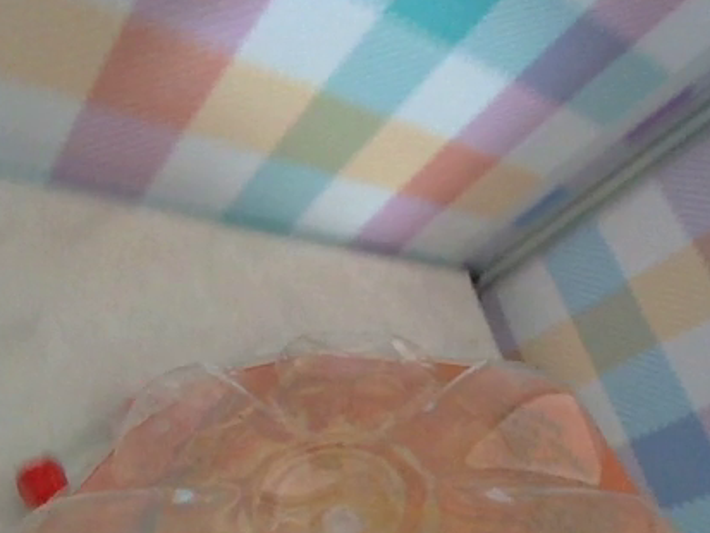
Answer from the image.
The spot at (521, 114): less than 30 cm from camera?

no

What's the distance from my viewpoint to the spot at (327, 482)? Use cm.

8.0

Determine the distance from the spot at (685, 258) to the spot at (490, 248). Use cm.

25.2

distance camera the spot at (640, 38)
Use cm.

67.3

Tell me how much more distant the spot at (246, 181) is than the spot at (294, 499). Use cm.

60.0

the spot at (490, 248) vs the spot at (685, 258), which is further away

spot at (490, 248)

